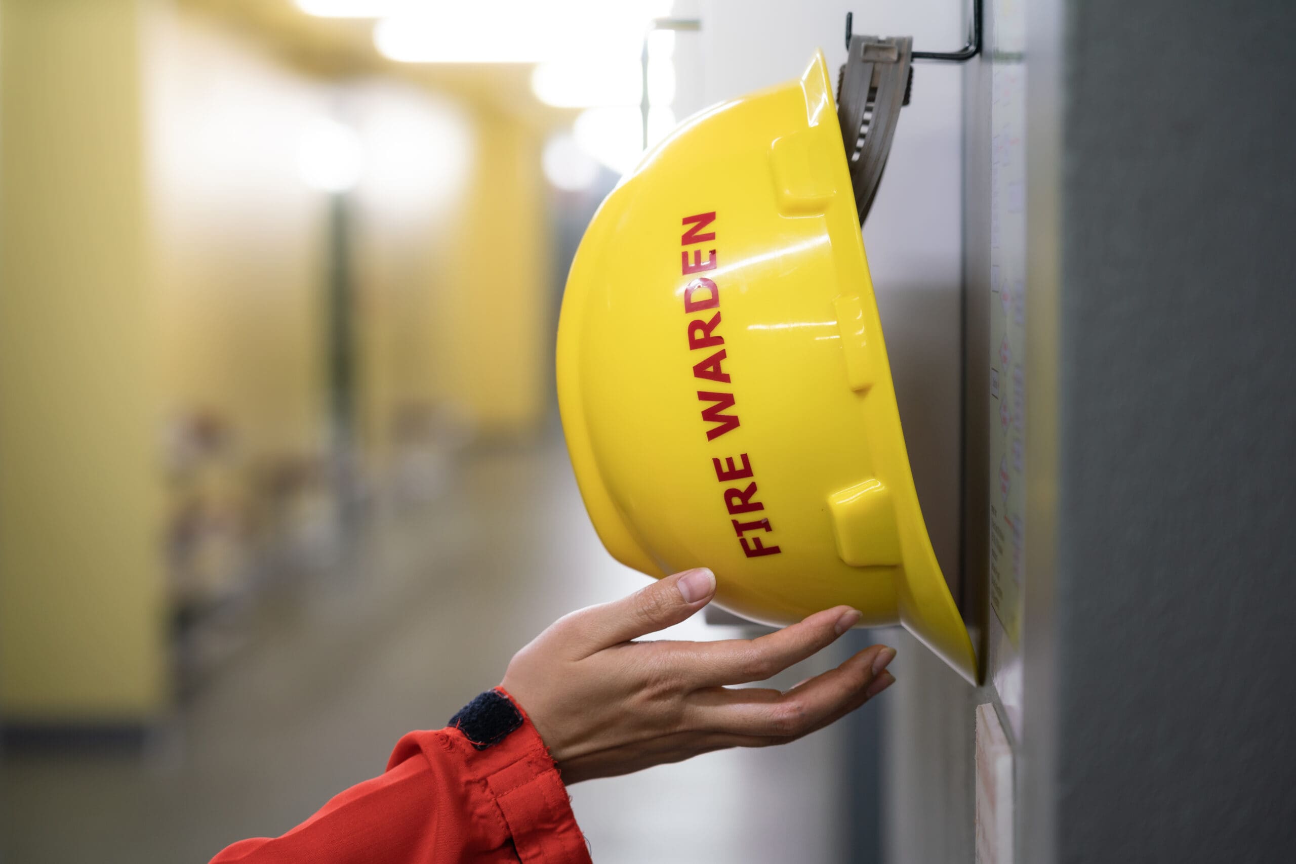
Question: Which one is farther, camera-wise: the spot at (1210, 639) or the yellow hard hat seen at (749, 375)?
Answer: the yellow hard hat seen at (749, 375)

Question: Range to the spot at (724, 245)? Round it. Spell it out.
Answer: sixty-one centimetres

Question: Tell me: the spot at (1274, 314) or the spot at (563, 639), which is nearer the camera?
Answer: the spot at (1274, 314)

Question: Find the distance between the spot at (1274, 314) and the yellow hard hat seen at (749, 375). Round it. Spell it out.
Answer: twenty-one centimetres

